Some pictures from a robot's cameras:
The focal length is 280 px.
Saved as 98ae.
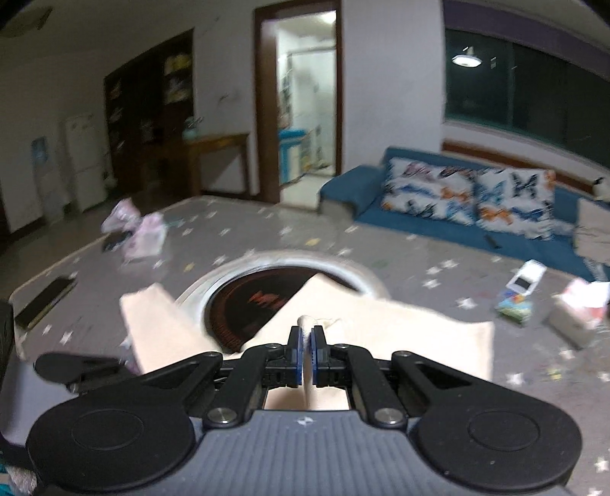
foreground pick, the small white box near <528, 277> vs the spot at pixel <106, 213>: small white box near <528, 277>
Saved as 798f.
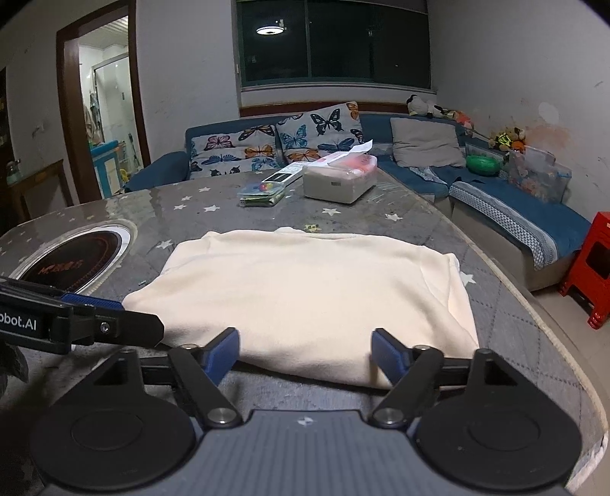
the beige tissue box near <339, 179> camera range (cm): 40
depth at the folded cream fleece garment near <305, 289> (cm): 21
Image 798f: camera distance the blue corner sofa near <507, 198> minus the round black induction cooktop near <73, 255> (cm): 91
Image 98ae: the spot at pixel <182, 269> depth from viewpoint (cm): 49
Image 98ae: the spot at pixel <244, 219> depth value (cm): 70
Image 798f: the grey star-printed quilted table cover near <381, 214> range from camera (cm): 39
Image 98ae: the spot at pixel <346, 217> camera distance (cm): 147
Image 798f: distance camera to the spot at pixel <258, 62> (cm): 225
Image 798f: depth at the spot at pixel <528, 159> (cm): 129
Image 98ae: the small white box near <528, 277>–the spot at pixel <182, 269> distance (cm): 66
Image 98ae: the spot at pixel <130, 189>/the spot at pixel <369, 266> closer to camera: spot at pixel <369, 266>
